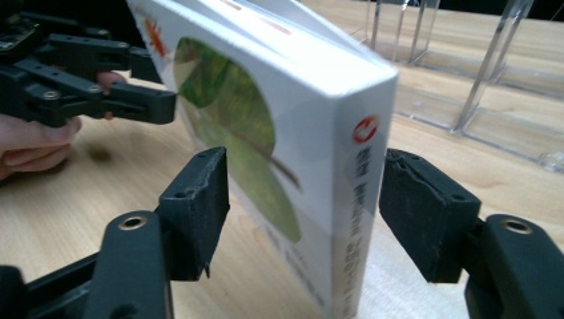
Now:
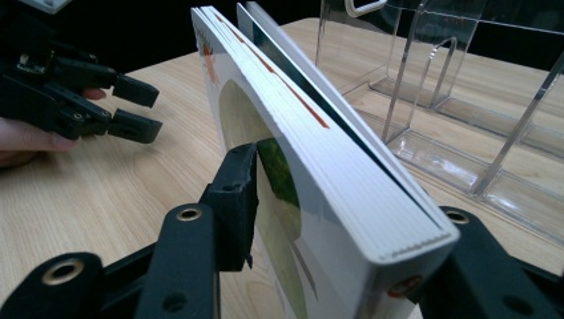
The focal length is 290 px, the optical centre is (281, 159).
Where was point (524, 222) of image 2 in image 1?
[502, 149]
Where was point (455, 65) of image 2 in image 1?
[428, 22]
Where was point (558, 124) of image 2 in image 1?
[530, 63]
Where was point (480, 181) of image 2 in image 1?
[459, 119]
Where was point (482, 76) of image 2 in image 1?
[457, 29]
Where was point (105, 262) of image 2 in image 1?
hidden
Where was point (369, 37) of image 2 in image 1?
out of view
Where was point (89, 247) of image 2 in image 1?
hidden
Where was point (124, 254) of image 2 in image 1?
hidden
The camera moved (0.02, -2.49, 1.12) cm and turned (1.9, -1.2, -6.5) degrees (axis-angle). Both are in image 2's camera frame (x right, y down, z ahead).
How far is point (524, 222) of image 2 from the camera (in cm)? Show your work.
Match in image 1: (502, 149)
Lens distortion: small
With the camera's turn undone = (502, 149) rotated by (-1.9, 1.2, 6.5) degrees = (511, 184)
Parallax in y = 184 - 222 = -38 px
Pixels from centre = 184 - 159 = 25 px
Depth = (focal length * move down - pixels from centre * move ahead) / parallax = (290 * (-2.49) - 25 * 1.12) / (-38) = (-722.1 - 28) / (-38) = -750.1 / (-38) = 19.7 cm
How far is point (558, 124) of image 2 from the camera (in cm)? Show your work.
Match in image 1: (530, 63)
Lens distortion: small
With the camera's turn undone = (530, 63) rotated by (-1.9, 1.2, 6.5) degrees = (547, 101)
Parallax in y = 101 - 124 = -23 px
Pixels from centre = 101 - 159 = -58 px
Depth = (focal length * move down - pixels from centre * move ahead) / parallax = (290 * (-2.49) - (-58) * 1.12) / (-23) = (-722.1 - (-64.96)) / (-23) = -657.14 / (-23) = 28.6 cm
